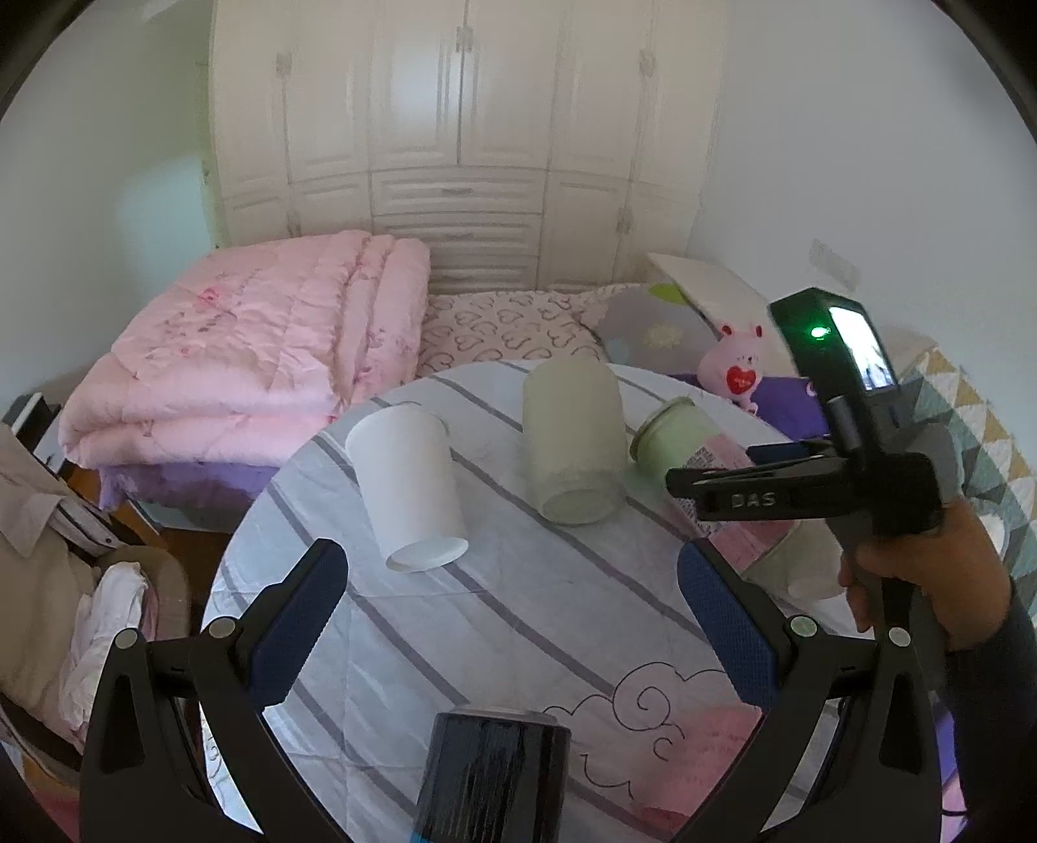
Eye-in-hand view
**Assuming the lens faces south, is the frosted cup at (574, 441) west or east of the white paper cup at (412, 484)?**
west

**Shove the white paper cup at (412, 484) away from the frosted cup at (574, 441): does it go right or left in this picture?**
left

